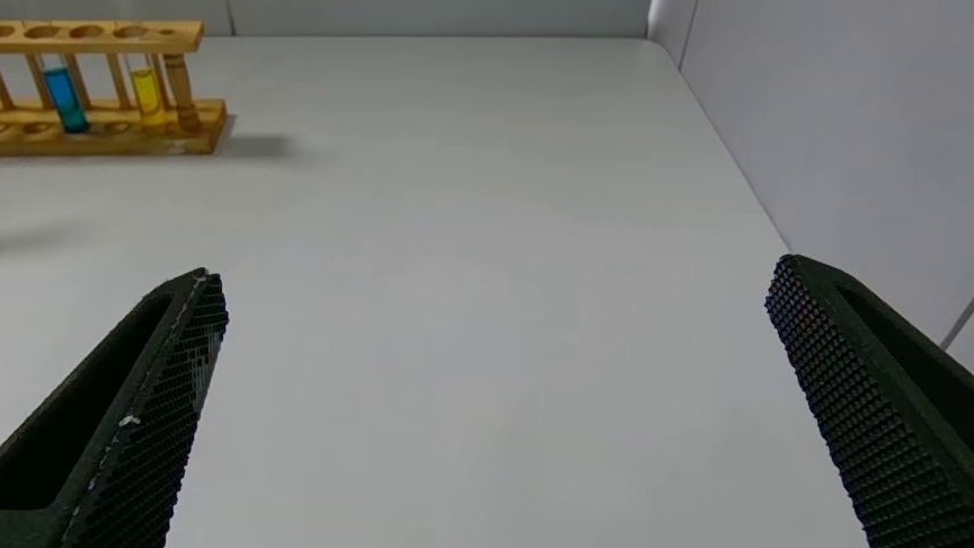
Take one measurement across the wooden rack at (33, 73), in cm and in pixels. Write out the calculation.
True size ≈ 9.0 cm
Edge pixels: (33, 26), (33, 155)
Apparent size = 155 - 26 = 129 px
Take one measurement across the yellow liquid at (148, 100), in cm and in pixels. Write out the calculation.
True size ≈ 4.9 cm
Edge pixels: (141, 68), (157, 133)
Apparent size = sqrt((157 - 141)^2 + (133 - 68)^2) = 67 px
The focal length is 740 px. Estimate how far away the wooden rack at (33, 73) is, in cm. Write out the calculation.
Distance from the camera = focal length * true size / apparent size = 740 * 9.0 / 129 = 51.6 cm
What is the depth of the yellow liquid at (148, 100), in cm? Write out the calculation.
Distance from the camera = focal length * true size / apparent size = 740 * 4.9 / 67 = 54.1 cm
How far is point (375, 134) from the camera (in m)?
0.573
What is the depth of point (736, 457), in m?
0.352
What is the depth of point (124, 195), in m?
0.506
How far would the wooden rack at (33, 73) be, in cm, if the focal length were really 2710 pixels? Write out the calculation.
Distance from the camera = focal length * true size / apparent size = 2710 * 9.0 / 129 = 189.1 cm
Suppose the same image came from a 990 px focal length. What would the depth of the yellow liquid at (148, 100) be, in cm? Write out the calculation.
Distance from the camera = focal length * true size / apparent size = 990 * 4.9 / 67 = 72.4 cm
